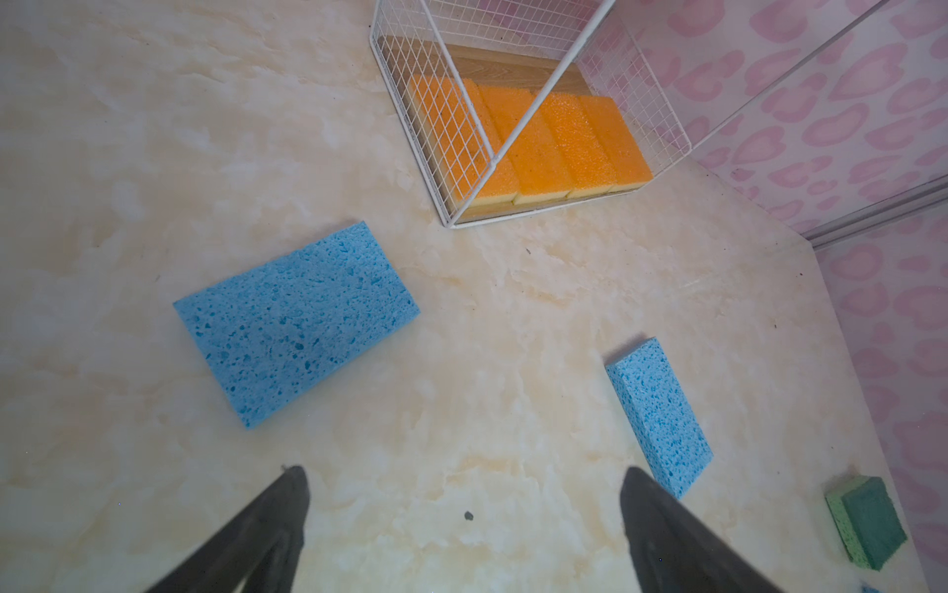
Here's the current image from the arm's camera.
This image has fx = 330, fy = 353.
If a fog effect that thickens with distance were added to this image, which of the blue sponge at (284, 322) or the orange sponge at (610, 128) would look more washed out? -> the orange sponge
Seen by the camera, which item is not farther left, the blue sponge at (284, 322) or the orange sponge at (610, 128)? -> the orange sponge
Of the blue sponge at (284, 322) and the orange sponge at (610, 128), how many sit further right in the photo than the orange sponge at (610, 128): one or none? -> none
